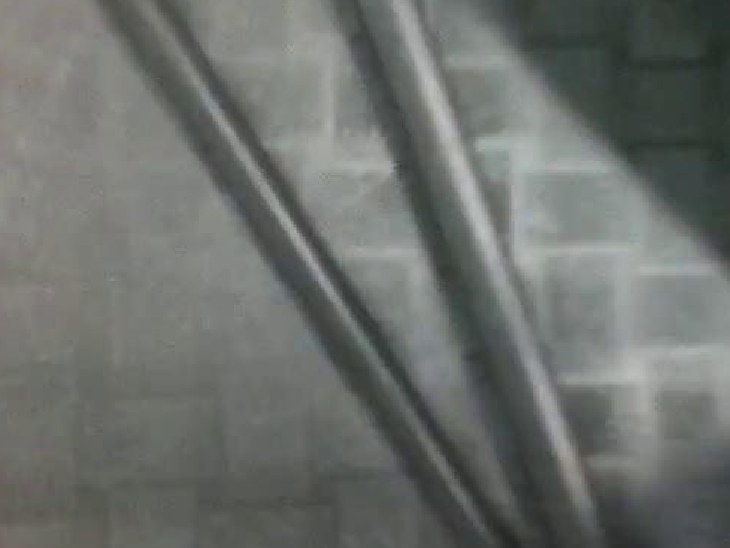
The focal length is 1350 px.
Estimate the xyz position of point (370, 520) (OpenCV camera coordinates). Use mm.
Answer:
(1, 25, 137)

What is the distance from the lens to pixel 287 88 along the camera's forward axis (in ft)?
0.460

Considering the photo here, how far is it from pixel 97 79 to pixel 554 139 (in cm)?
4.7

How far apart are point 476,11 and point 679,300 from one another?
0.038 m

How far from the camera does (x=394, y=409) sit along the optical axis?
5.45 inches

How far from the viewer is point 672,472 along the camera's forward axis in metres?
0.140

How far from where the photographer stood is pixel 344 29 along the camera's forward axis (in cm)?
14.1

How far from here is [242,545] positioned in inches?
5.35

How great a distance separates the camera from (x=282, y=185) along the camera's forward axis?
14.0 cm

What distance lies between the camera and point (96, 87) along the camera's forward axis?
0.456 feet

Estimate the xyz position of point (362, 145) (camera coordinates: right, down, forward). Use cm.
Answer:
(0.0, -1.3, 14.0)

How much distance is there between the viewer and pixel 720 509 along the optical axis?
0.140 meters

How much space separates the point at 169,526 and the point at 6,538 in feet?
0.048

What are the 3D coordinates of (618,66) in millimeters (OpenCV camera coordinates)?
(27, -22, 143)

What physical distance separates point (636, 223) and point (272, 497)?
0.154 feet

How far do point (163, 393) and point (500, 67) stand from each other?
0.048 meters

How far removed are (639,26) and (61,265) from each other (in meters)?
0.065

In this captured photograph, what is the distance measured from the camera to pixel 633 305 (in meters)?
0.141
